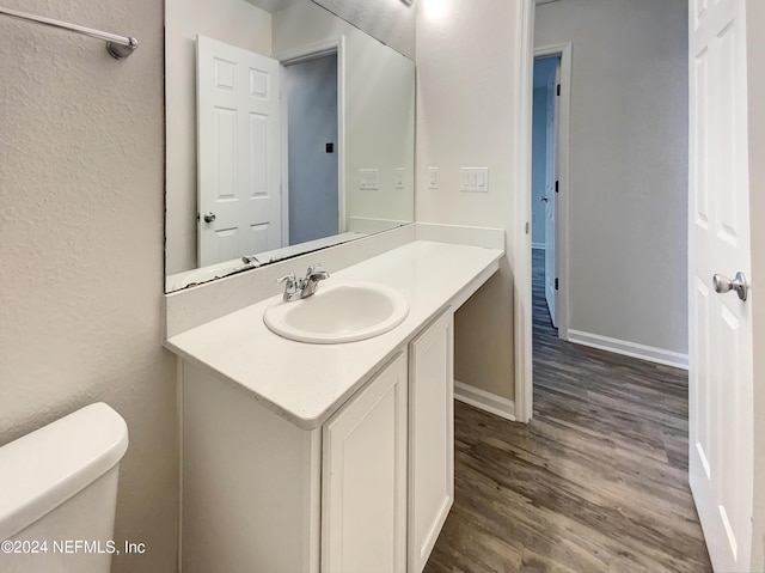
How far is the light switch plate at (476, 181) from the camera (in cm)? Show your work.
Edges: (460, 179), (488, 180)
Physical size ≈ 13.8 cm
Size in pixels = √((488 − 460)² + (180 − 179)²) = 28 px
Focal length ≈ 410 px
Depth = focal length × physical size / size in pixels = 410 × 13.8 / 28 = 202.1 cm
